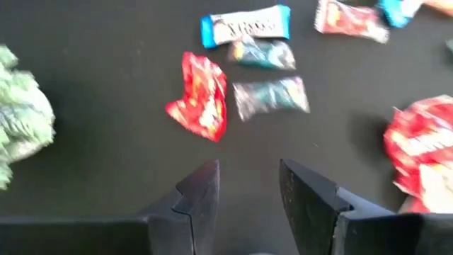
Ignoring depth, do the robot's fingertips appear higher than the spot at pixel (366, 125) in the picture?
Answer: no
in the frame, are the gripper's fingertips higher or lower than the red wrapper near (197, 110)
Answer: lower
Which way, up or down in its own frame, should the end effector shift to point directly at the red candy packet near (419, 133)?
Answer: down
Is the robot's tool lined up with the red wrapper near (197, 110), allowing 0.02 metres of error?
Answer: no
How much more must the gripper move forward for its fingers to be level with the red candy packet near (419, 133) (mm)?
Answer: roughly 111 millimetres
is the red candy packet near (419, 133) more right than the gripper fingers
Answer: yes
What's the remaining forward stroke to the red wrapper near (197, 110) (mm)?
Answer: roughly 137 millimetres
